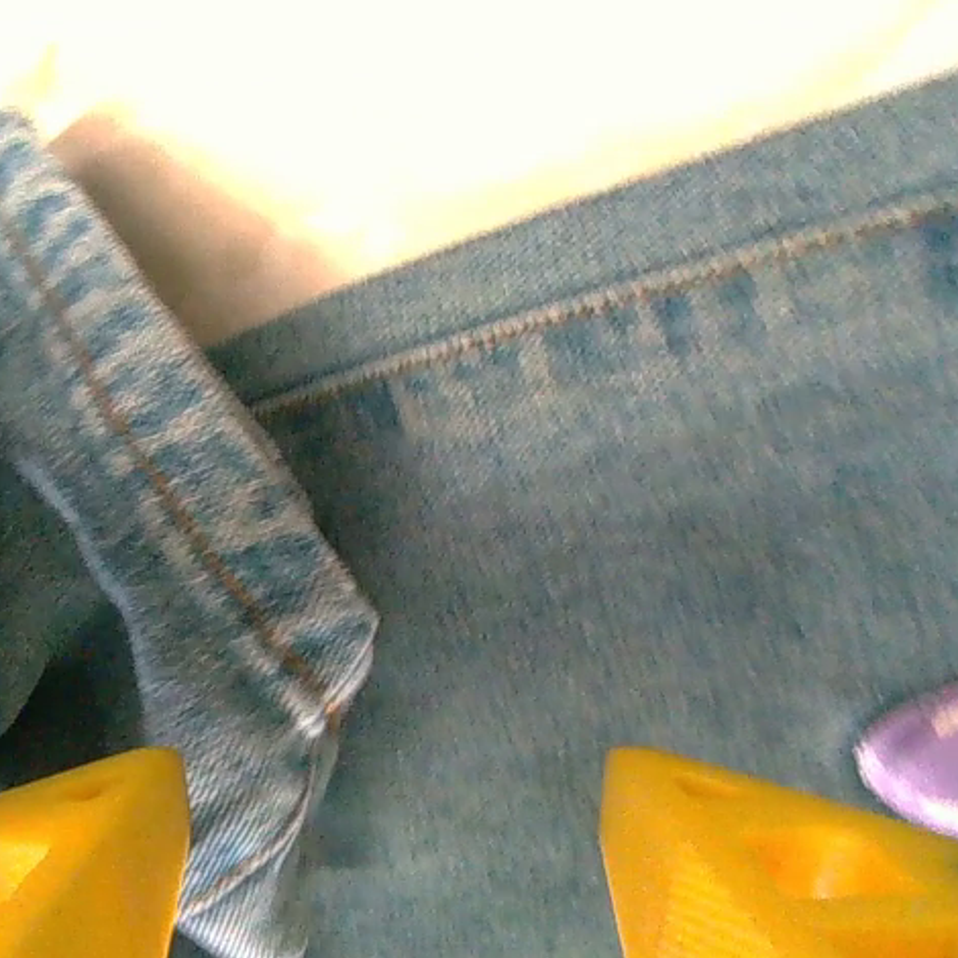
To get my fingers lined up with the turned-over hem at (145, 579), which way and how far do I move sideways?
38 millimetres left

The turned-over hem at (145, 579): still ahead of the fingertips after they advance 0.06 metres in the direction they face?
No

